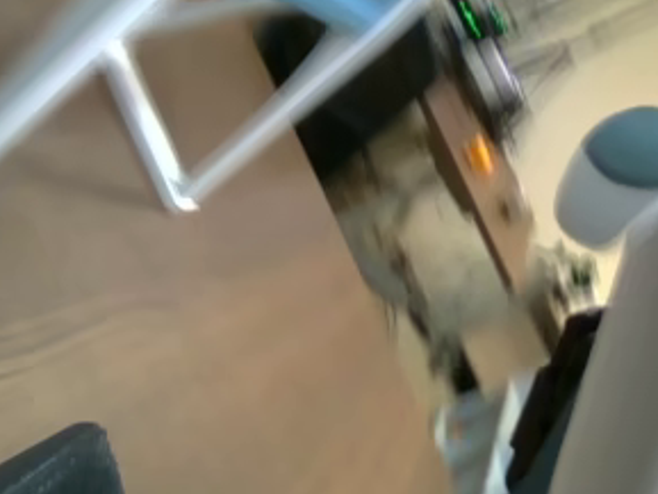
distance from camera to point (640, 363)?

Its depth is about 4.7in.

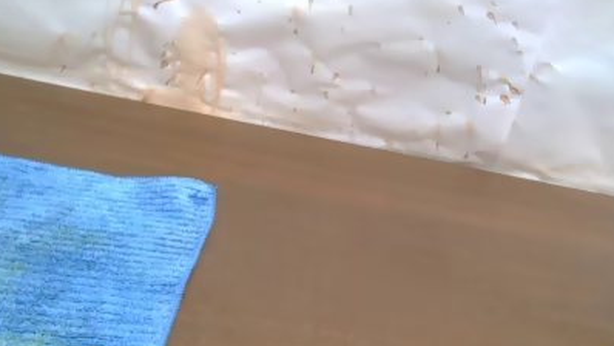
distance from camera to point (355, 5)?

Its depth is about 22.7in.

